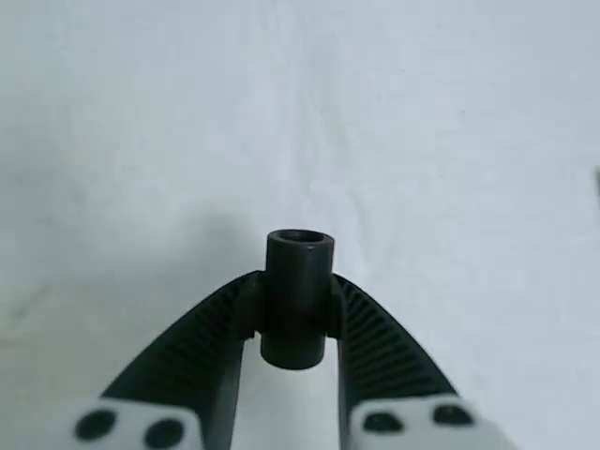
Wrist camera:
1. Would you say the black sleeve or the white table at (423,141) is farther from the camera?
The white table.
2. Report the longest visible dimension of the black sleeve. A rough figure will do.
4 cm.
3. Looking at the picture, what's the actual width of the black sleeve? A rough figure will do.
2 cm.
